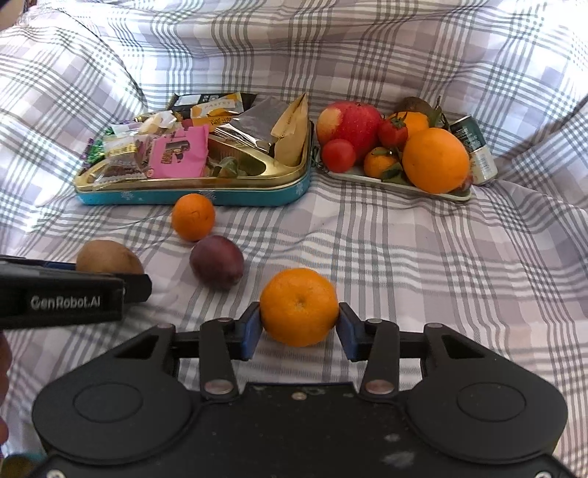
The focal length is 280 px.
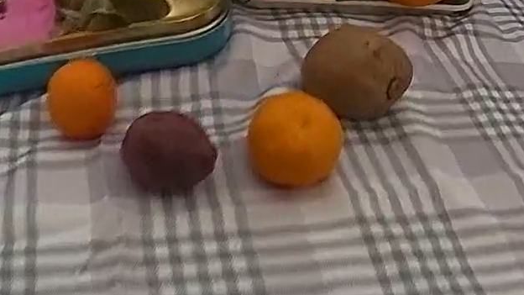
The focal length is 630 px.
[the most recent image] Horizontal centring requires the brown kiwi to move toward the left.
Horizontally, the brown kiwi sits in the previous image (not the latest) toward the left.
